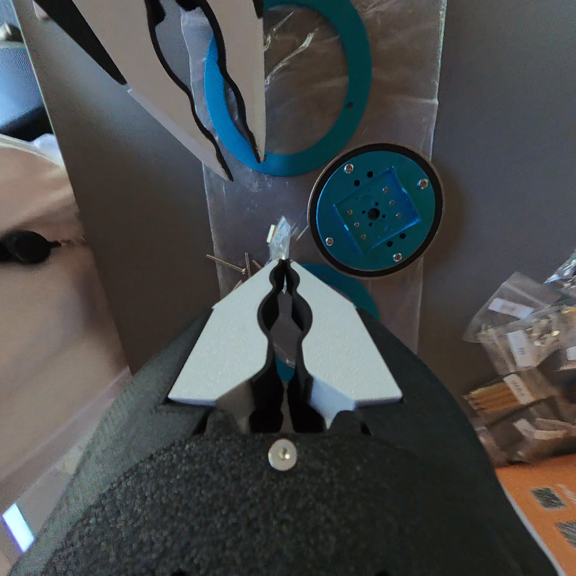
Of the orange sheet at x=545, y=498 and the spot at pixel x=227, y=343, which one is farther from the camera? The orange sheet at x=545, y=498, I'd say.
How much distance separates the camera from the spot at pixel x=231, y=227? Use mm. Close to 208 mm.
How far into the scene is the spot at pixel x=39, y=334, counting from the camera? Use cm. Approximately 20.8 cm.
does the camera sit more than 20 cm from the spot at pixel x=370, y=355 Nope
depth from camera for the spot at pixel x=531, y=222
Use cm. 17.6 cm.
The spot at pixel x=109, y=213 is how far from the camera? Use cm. Around 22.1 cm.
